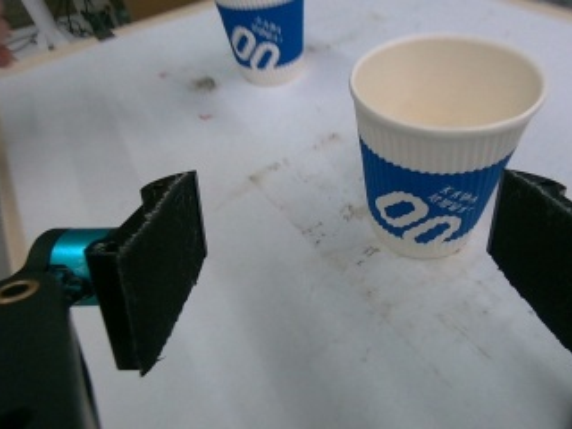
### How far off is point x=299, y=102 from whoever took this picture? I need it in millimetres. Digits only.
324

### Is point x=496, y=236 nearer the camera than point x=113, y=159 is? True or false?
True.

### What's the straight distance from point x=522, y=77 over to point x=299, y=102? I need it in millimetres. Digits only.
192

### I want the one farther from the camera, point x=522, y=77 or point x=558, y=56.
point x=558, y=56

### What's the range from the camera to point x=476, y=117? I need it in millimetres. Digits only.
184

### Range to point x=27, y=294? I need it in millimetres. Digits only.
67

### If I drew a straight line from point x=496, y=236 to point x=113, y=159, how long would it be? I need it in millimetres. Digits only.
277

